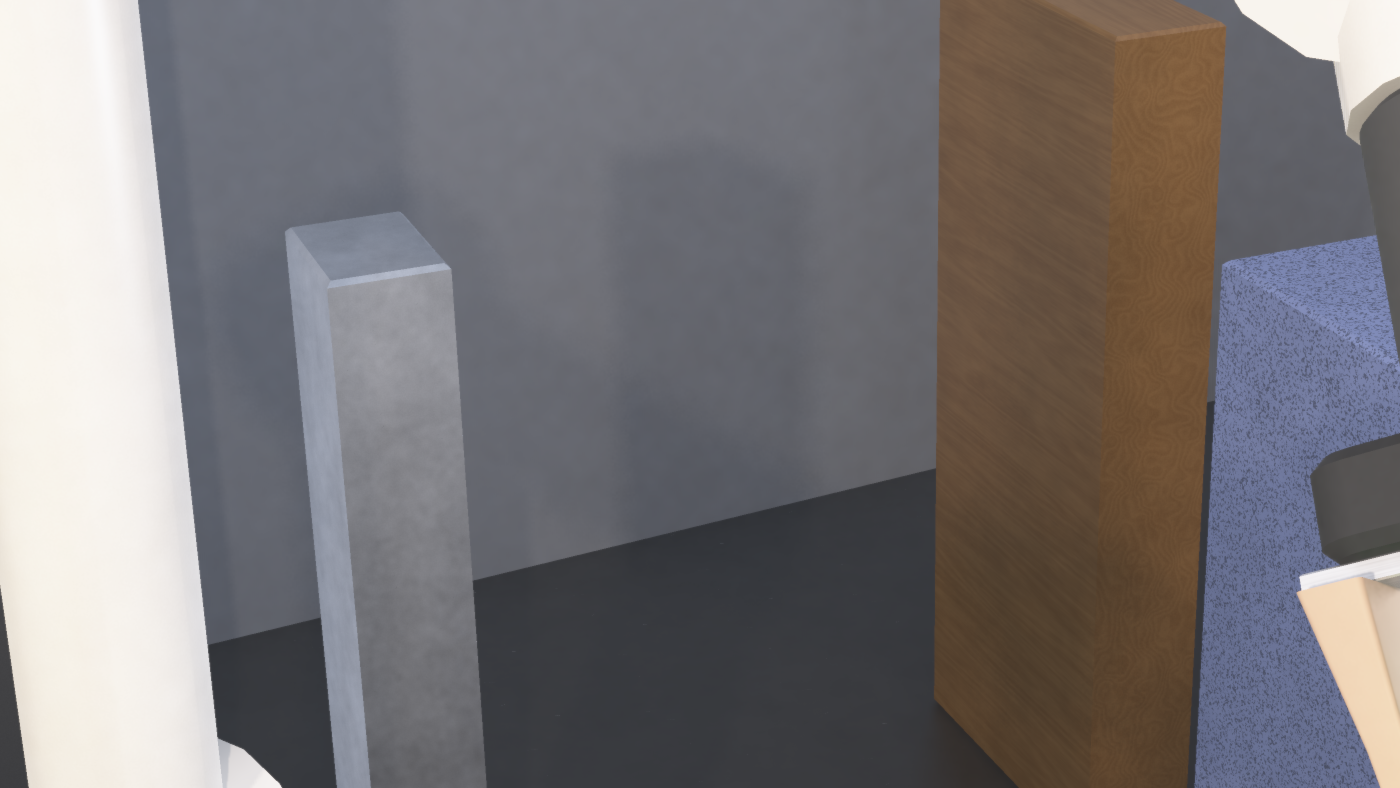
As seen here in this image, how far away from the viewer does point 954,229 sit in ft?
9.89

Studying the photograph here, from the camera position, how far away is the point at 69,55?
82.9cm

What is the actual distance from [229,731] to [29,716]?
2394 mm

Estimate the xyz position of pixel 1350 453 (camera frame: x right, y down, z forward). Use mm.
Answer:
(155, 14, 641)

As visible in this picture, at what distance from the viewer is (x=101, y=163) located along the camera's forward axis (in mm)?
846

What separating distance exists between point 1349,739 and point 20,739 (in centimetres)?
110.2

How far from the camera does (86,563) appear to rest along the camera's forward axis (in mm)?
894

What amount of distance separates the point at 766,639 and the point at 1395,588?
2.82m

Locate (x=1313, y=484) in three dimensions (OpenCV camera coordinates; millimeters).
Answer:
(149, 22, 650)

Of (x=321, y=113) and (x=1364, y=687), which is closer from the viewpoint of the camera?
(x=1364, y=687)

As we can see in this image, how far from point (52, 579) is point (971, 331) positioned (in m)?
2.19

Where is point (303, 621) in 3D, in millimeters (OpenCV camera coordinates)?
(-522, 300, 3537)

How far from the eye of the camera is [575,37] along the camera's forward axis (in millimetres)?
3420

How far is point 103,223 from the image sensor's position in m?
0.85

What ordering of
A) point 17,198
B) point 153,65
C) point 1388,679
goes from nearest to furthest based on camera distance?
1. point 1388,679
2. point 17,198
3. point 153,65

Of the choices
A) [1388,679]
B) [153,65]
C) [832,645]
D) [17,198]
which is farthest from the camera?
[832,645]

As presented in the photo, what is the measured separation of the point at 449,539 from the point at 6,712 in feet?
1.57

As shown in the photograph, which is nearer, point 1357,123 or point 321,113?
point 1357,123

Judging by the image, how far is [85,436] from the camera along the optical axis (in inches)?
34.47

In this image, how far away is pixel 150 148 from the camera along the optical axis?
87.0cm

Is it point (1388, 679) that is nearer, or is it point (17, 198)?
point (1388, 679)

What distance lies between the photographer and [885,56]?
11.936ft

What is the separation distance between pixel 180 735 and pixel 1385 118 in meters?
0.49
